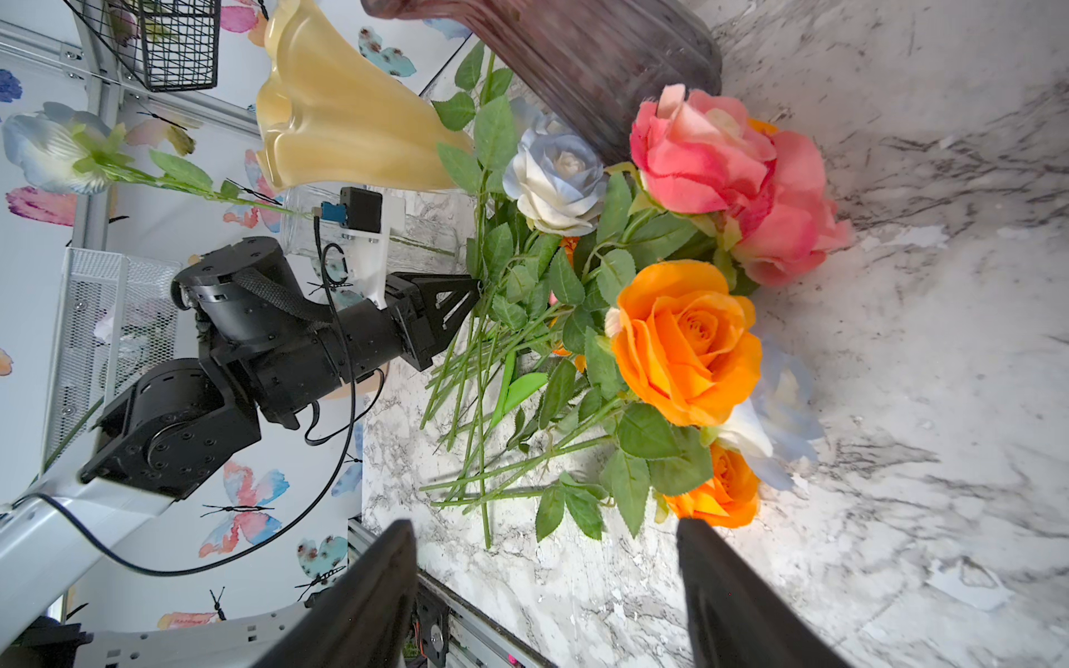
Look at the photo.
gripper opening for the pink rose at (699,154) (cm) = 7.1
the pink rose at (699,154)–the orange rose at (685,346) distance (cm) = 8.8
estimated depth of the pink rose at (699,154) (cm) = 18.2
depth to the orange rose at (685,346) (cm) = 17.1
